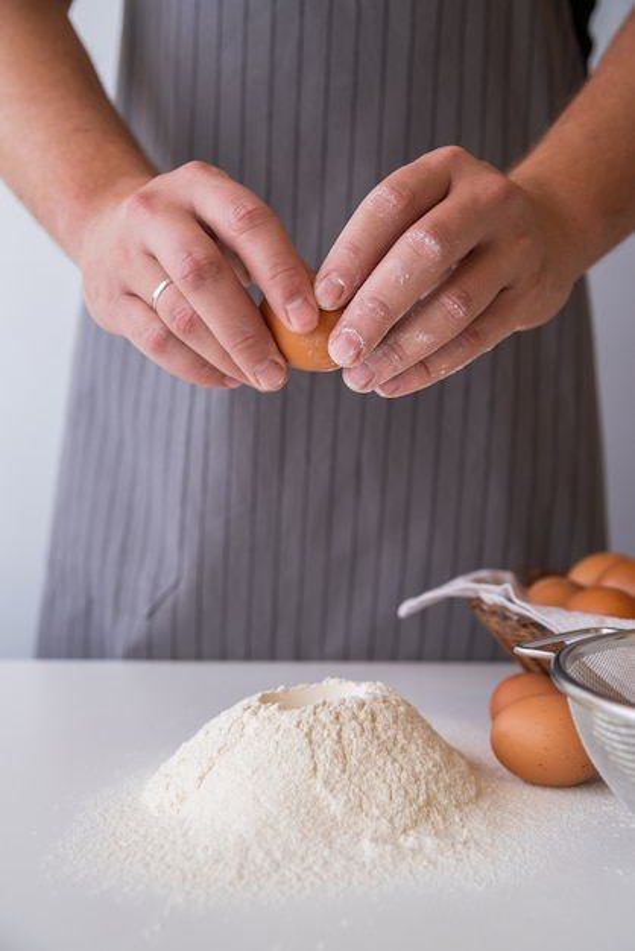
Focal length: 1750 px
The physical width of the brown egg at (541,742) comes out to 0.045 m.
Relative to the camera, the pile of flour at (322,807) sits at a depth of 0.857 m.
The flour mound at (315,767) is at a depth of 0.872 m.
